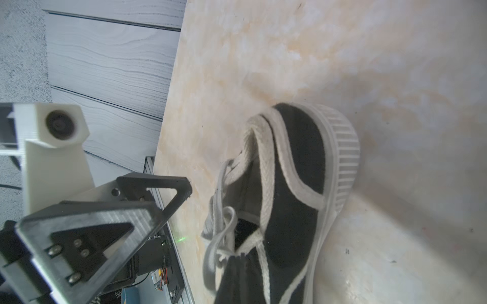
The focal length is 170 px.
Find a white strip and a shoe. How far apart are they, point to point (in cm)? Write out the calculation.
White strip: at (303, 192), depth: about 9.9 cm
Shoe: at (278, 201), depth: about 9.9 cm
Difference across the image: about 1.5 cm
Depth difference = 9.9 - 9.9 = 0.0 cm
Total distance = sqrt(difference across the image^2 + depth difference^2) = sqrt(1.5^2 + 0.0^2) = 1.5 cm
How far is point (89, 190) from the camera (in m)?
0.14
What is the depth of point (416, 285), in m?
0.10
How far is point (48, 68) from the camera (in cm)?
37.3
